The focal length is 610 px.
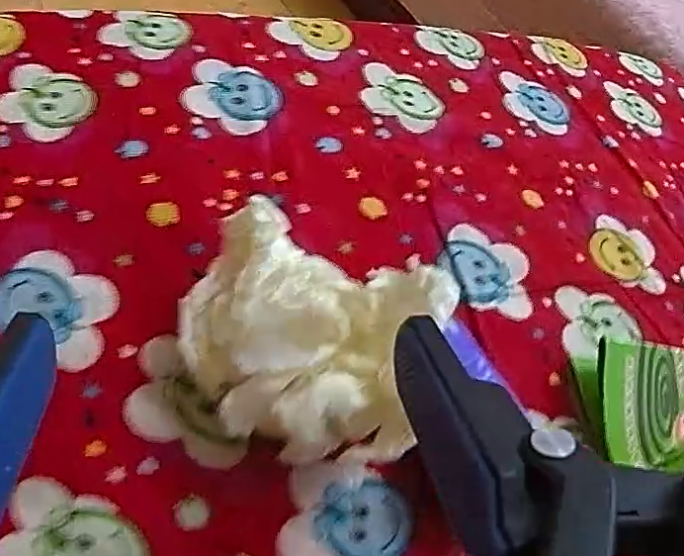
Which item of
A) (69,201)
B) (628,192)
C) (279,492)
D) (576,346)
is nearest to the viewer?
(279,492)

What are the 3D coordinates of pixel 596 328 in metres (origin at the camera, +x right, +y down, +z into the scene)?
(0.095, 0.022, 0.213)

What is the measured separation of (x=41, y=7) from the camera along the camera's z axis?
1001 millimetres

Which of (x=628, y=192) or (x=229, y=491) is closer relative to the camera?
(x=229, y=491)

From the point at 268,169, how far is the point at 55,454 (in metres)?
0.119

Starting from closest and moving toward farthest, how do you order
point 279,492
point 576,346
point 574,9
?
point 279,492, point 576,346, point 574,9

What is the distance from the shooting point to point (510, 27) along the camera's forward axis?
2.677ft

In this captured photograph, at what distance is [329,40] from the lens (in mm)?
257

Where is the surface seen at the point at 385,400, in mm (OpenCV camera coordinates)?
(11, 28, 140)

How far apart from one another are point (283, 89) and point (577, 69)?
0.172m

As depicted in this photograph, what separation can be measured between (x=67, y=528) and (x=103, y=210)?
0.331 ft

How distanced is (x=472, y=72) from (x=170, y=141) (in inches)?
5.89

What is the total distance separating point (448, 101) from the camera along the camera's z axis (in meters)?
0.257

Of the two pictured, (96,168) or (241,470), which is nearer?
(241,470)

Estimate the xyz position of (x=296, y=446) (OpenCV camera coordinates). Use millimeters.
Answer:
(-9, 39, 136)

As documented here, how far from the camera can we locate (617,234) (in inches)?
9.47

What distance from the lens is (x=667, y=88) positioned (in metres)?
0.323

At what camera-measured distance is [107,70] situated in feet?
0.703

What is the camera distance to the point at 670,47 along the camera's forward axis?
63.4 cm

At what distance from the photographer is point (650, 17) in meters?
0.652

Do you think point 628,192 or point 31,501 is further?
point 628,192

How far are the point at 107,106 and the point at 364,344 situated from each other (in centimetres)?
13.6

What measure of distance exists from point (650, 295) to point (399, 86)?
5.52 inches
